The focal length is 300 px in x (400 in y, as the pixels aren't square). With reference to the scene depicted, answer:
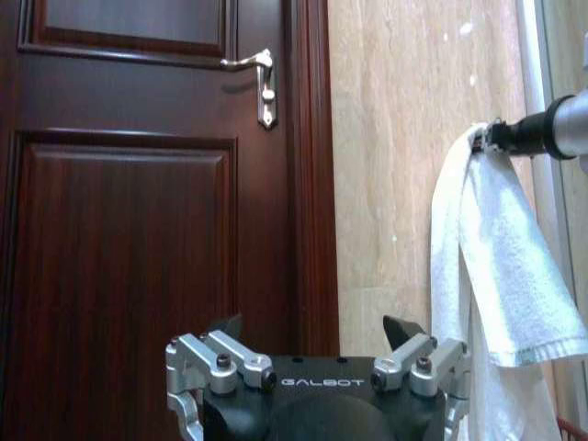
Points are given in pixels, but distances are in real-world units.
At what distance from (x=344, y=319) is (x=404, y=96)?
377mm

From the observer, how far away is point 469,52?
2.236 ft

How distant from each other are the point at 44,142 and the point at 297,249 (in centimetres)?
51.6

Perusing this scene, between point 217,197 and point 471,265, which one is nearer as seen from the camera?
point 471,265

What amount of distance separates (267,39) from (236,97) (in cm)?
13.4

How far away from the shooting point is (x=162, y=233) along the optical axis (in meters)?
0.610

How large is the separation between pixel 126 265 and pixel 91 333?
0.110 m

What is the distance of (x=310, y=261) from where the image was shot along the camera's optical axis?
0.565 m

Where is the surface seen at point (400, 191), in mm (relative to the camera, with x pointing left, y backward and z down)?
(-210, -620, -54)

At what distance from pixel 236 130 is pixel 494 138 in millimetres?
499

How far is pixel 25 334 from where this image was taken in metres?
0.547

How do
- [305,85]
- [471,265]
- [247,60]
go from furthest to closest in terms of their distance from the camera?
1. [247,60]
2. [305,85]
3. [471,265]

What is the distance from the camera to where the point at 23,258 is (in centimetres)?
55.7

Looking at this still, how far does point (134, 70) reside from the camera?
634 mm

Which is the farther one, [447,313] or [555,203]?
[555,203]

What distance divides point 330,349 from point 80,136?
1.903ft

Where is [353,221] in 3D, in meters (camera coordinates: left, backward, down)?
(-0.109, -0.597, -0.007)

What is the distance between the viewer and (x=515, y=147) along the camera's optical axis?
1.628 ft

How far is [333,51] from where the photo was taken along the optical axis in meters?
0.628

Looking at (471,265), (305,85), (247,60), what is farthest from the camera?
(247,60)

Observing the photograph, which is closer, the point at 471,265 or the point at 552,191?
the point at 471,265

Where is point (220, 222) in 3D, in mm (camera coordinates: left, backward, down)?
(163, -635, -6)

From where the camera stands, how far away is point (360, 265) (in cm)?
59.0
